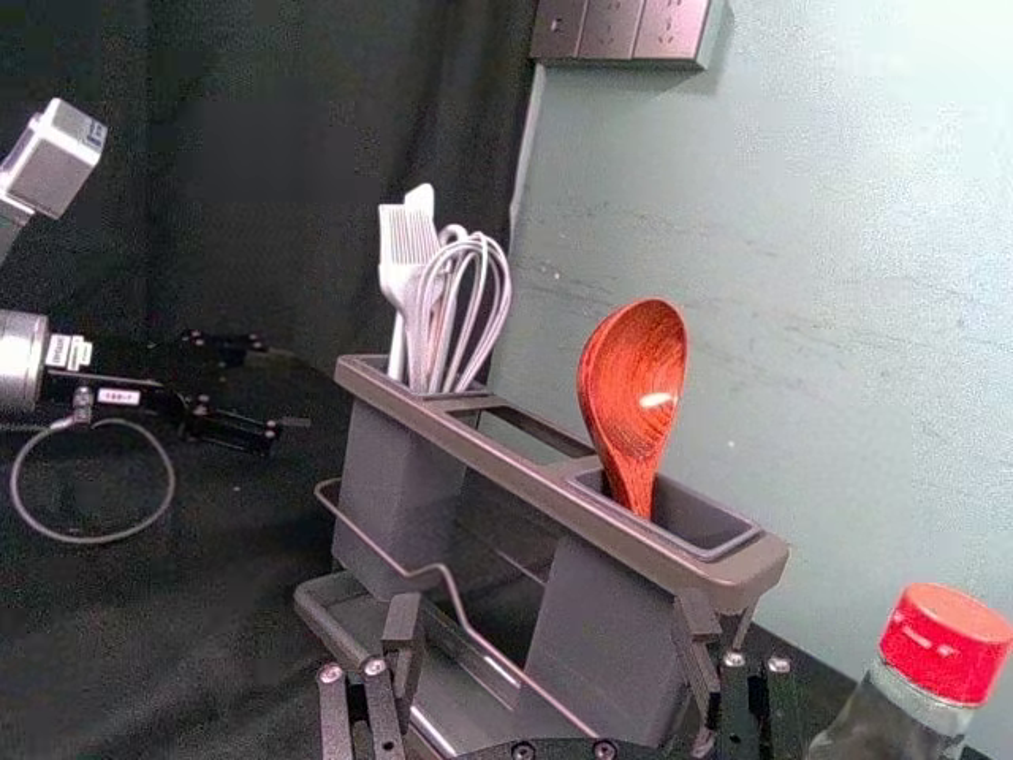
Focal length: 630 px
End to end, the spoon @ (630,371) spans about 8 centimeters.
